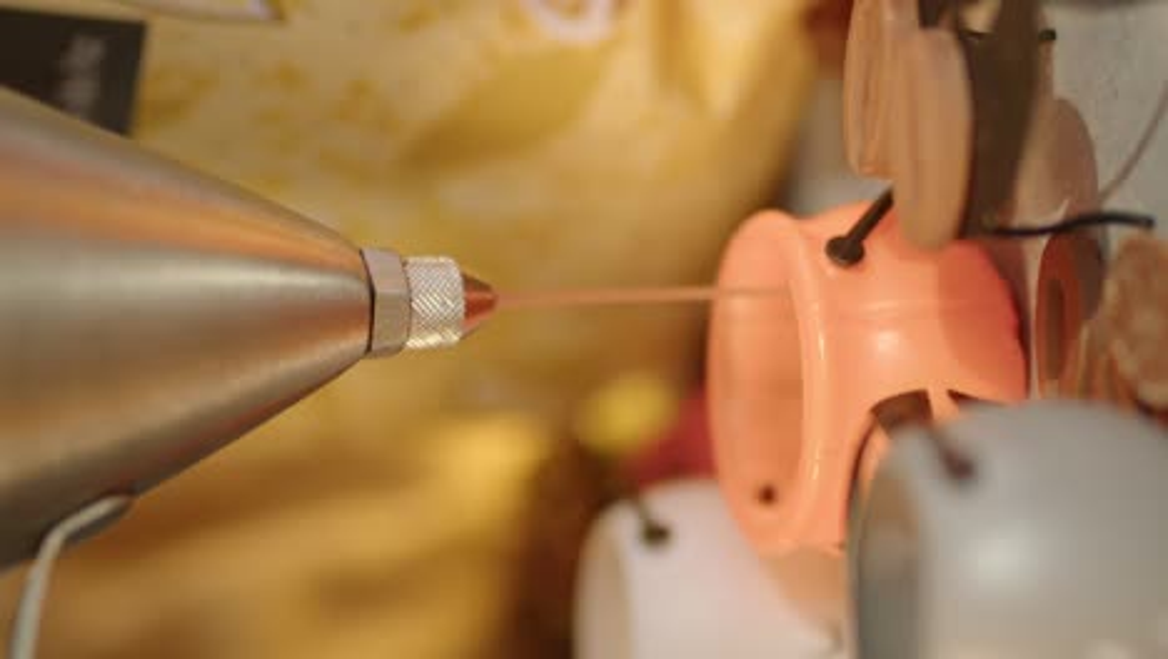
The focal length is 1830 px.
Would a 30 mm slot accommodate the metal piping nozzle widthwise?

yep

